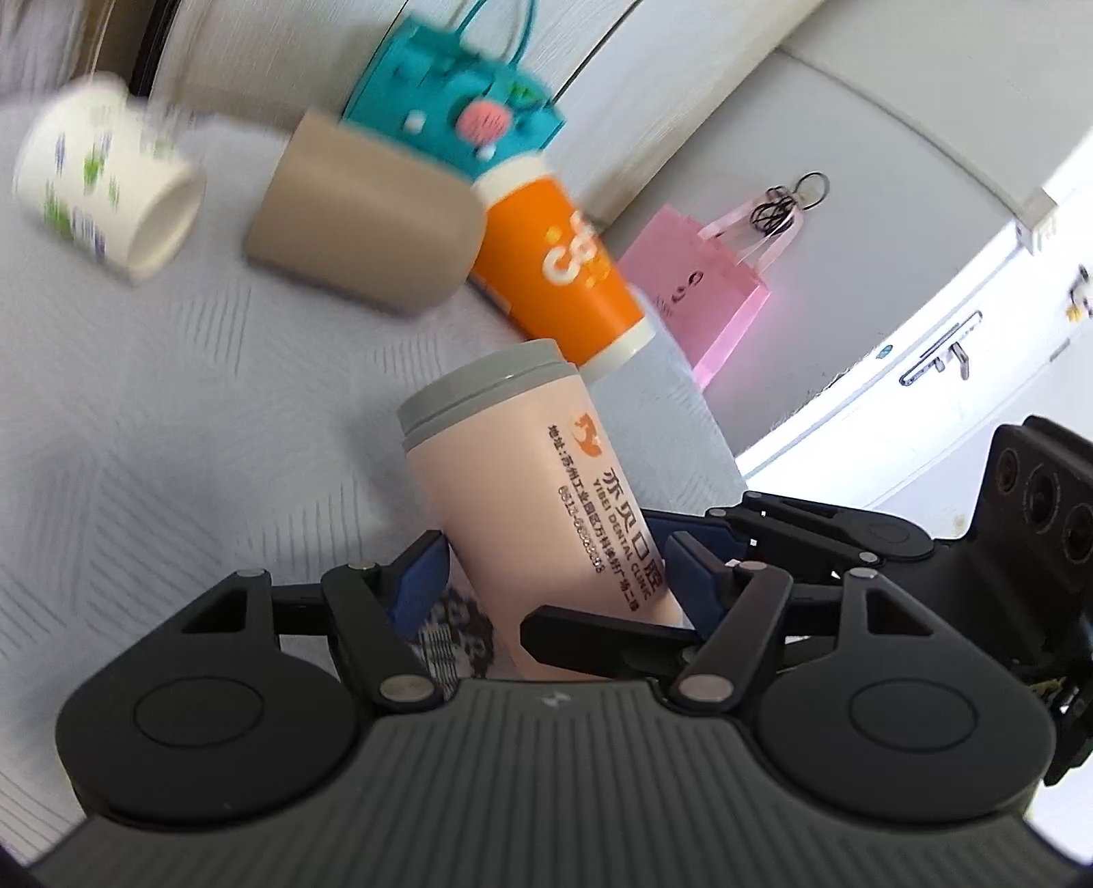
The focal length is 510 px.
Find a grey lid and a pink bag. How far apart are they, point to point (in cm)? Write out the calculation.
Grey lid: pixel (488, 386), depth ≈ 13.2 cm
Pink bag: pixel (697, 294), depth ≈ 89.5 cm
Offset in the image plane ≈ 36.2 cm
Depth offset = 89.5 - 13.2 = 76.3 cm
Straight-line distance = √(offset in the image plane² + depth offset²) = √(36.2² + 76.3²) = 84.5 cm
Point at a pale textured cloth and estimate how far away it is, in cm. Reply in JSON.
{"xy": [171, 445], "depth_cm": 13.8}
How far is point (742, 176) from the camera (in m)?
0.93
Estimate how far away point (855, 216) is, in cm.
73.2
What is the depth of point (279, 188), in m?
0.17
